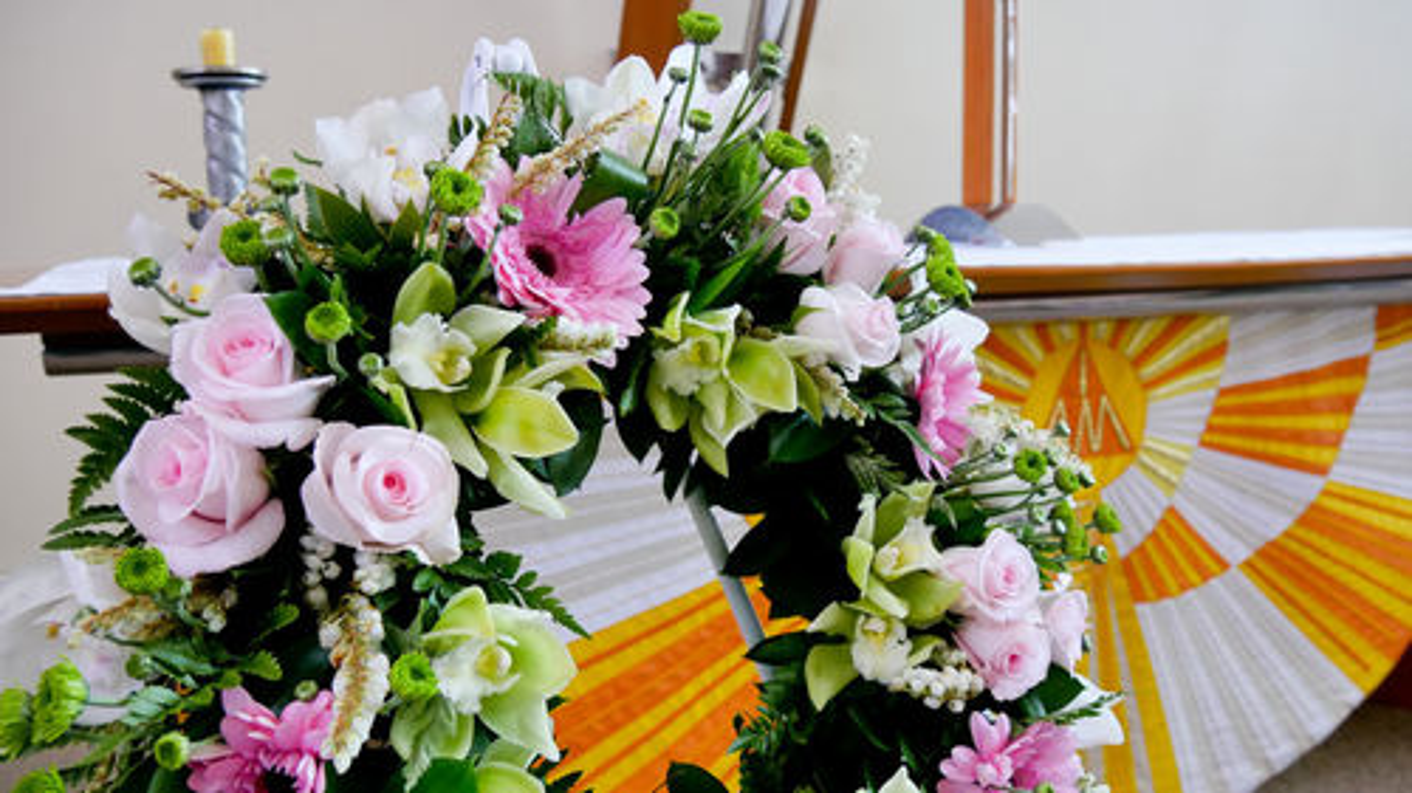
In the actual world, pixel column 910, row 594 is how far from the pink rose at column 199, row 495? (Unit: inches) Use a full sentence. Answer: The distance separating pixel column 910, row 594 and the pink rose at column 199, row 495 is roughly 15.6 inches.
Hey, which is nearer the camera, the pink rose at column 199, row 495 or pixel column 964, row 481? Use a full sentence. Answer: Of the pink rose at column 199, row 495 and pixel column 964, row 481, the shallower in depth is the pink rose at column 199, row 495.
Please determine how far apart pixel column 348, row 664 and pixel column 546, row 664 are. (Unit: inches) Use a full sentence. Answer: The vector from pixel column 348, row 664 to pixel column 546, row 664 has a length of 4.0 inches.
